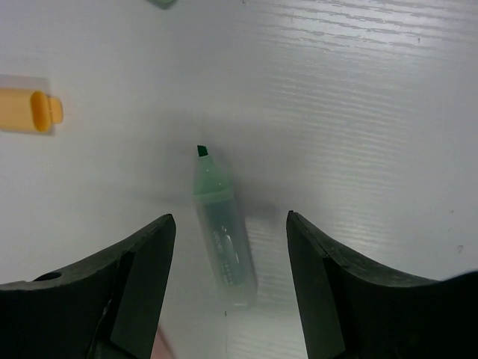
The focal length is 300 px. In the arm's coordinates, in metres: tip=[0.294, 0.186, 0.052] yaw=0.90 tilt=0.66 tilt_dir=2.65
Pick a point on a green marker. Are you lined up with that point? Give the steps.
Green marker: pixel (221, 220)
Where the gripper would land if lowered straight down: (235, 208)
Offset right in the image ≈ -0.008 m
Offset up in the image ≈ -0.006 m
Image right, in the arm's axes = (cos(yaw), sin(yaw)) = (cos(0.90), sin(0.90)) = (0.622, 0.783)
Image up, in the arm's axes = (-sin(yaw), cos(yaw)) = (-0.783, 0.622)
Move = offset right * image right + offset up * image up = -0.008 * (0.622, 0.783) + (-0.006) * (-0.783, 0.622) = (0.000, -0.010) m
Target = tip + move = (0.294, 0.186) + (0.000, -0.010) = (0.294, 0.176) m
Distance to move = sqrt(0.000^2 + (-0.010)^2) = 0.010 m
Lined up (within 0.02 m)? 0.010 < 0.02, so yes
